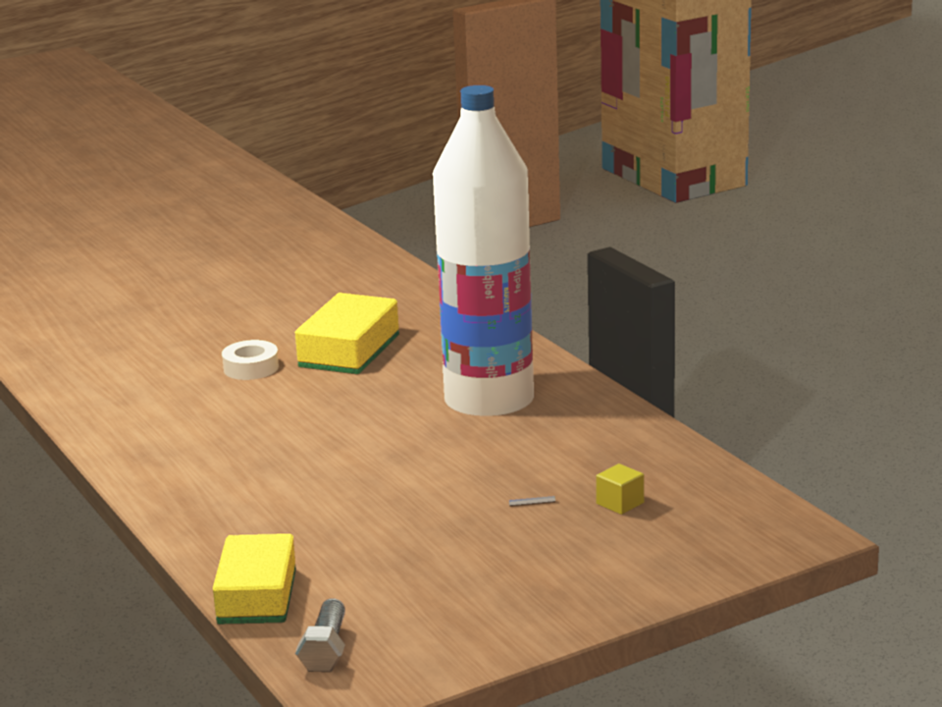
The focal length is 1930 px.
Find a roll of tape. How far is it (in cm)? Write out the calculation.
Location: (250, 359)
Endpoints: (222, 362), (277, 357)
Size in the image = √((277 - 222)² + (362 - 357)²) = 55 px
Real size ≈ 5.5 cm
Distance from the camera = focal length × real size / size in the image = 1930 × 5.5 / 55 = 193.0 cm
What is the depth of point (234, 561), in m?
1.552
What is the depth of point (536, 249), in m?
4.642
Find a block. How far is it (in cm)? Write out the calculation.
Location: (620, 488)
Endpoints: (620, 464), (620, 514)
Size in the image = 514 - 464 = 50 px
Real size ≈ 4.4 cm
Distance from the camera = focal length × real size / size in the image = 1930 × 4.4 / 50 = 169.8 cm
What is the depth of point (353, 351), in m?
1.943
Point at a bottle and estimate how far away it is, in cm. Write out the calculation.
Location: (484, 264)
Endpoints: (477, 85), (487, 414)
Size in the image = √((487 - 477)² + (414 - 85)²) = 329 px
Real size ≈ 31.6 cm
Distance from the camera = focal length × real size / size in the image = 1930 × 31.6 / 329 = 185.4 cm
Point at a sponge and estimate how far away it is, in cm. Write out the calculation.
Location: (254, 579)
Endpoints: (215, 580), (293, 578)
Size in the image = √((293 - 215)² + (580 - 578)²) = 78 px
Real size ≈ 6.4 cm
Distance from the camera = focal length × real size / size in the image = 1930 × 6.4 / 78 = 158.4 cm
